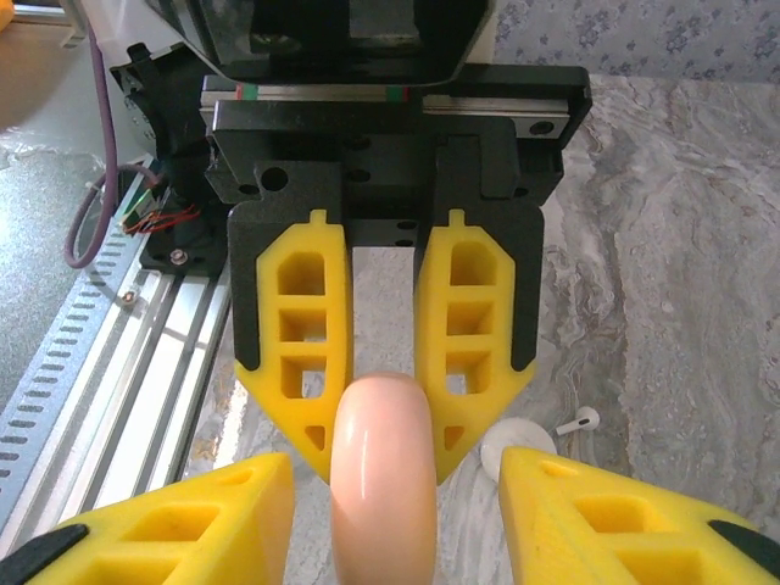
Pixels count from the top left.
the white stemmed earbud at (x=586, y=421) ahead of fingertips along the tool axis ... 19.0 cm.
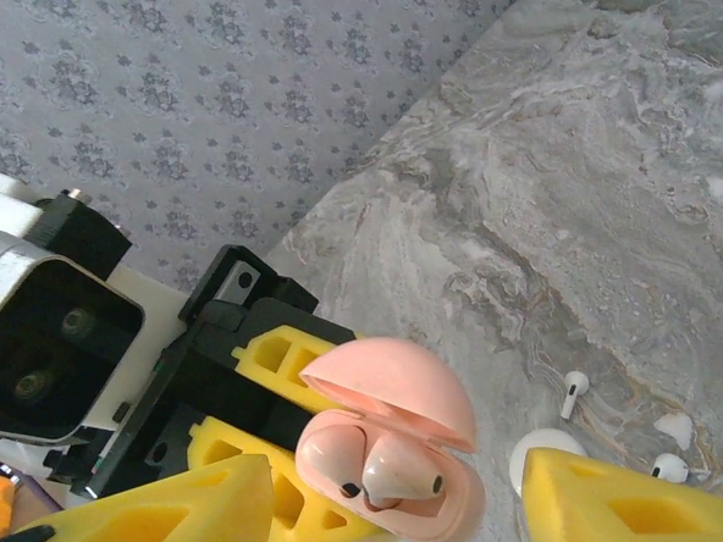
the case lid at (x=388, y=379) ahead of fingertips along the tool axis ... 1.6 cm.
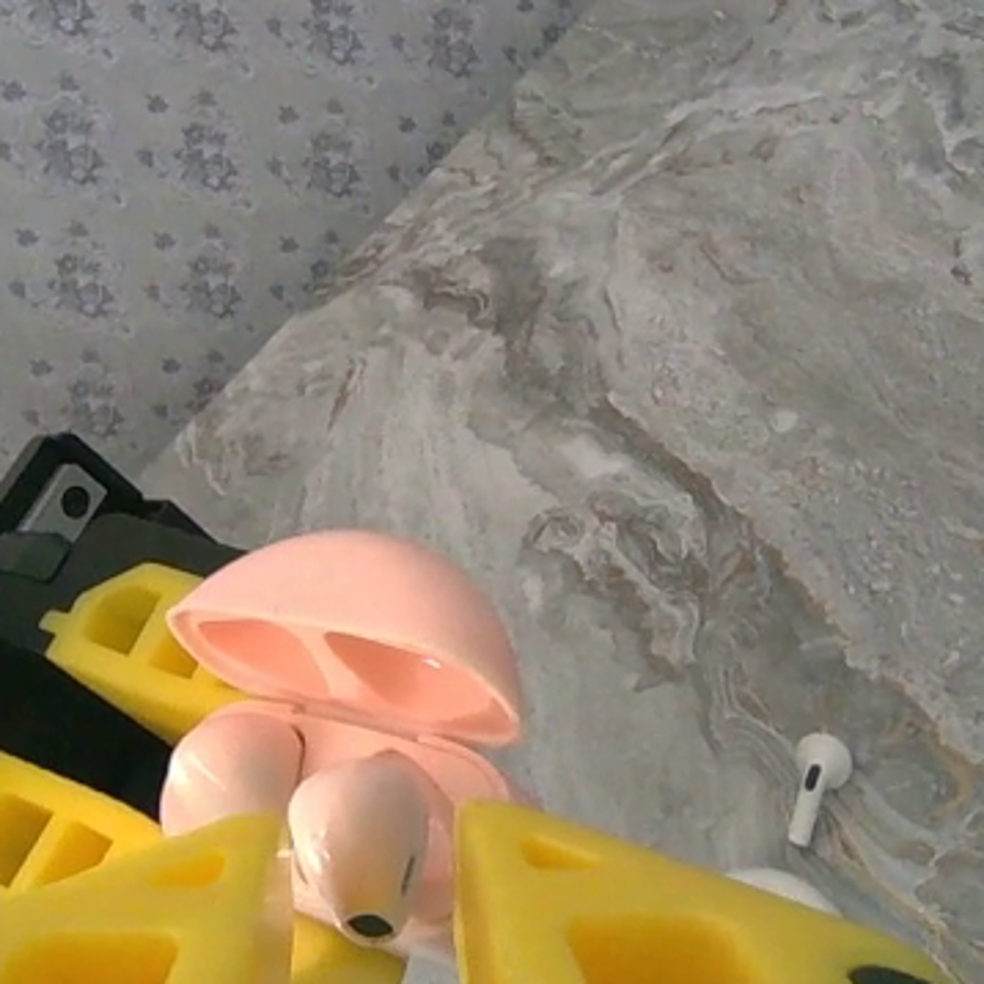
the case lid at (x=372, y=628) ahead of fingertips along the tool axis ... 2.2 cm.
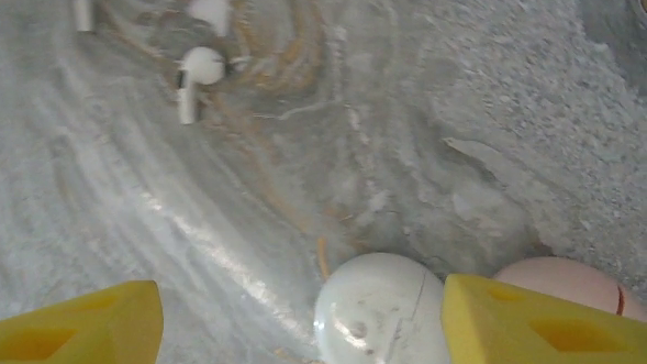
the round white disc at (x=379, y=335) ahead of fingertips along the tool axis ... 2.9 cm.
